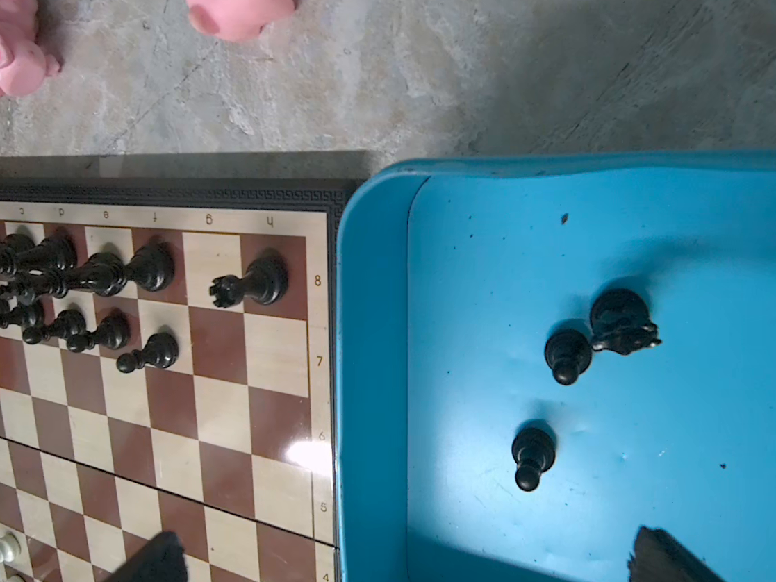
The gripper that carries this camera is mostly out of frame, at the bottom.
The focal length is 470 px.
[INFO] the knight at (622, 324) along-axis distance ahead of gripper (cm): 5.7
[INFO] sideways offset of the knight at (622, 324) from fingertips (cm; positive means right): 6.5
